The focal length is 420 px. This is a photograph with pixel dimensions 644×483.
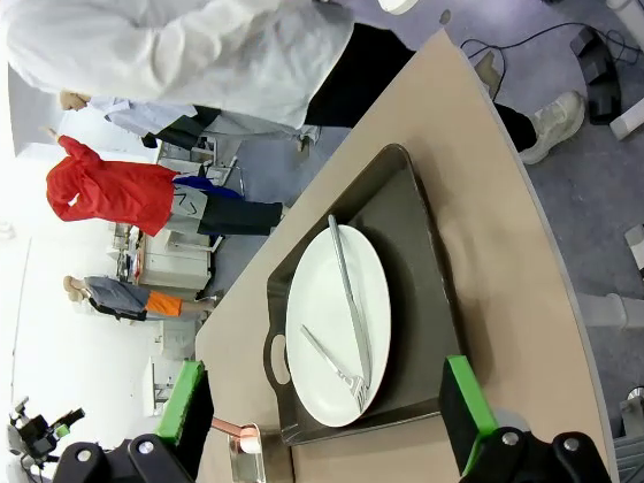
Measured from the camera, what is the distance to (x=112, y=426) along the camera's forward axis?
4.679 m

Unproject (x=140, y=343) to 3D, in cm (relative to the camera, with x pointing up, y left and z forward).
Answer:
(-138.9, 252.7, 532.4)

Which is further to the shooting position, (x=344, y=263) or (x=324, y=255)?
(x=324, y=255)

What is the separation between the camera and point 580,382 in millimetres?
251

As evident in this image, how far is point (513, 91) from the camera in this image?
4.258 ft

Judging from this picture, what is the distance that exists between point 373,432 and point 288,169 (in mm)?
2673

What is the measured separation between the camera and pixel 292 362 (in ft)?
1.997

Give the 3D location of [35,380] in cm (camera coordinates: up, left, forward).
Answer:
(-176.0, 378.6, 435.5)

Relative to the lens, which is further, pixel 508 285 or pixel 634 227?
pixel 634 227

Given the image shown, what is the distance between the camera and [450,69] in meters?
0.425

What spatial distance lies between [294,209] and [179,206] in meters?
2.103

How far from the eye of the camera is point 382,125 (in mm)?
529

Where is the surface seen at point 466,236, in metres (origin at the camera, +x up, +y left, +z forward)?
(0.006, -0.136, 0.379)

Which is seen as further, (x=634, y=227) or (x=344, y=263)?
(x=634, y=227)

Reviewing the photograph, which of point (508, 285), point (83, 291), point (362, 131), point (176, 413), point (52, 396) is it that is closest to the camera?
point (176, 413)

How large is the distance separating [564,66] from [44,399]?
6.055 m

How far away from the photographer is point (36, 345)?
4.518 metres

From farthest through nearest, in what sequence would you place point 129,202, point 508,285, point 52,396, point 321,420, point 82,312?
point 82,312 > point 52,396 > point 129,202 > point 321,420 > point 508,285

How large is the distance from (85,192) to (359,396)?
91.35 inches

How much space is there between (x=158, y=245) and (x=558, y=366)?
4.670 meters

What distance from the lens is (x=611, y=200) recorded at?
958 millimetres

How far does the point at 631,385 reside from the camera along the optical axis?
32.72 inches

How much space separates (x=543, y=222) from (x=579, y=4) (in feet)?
4.085
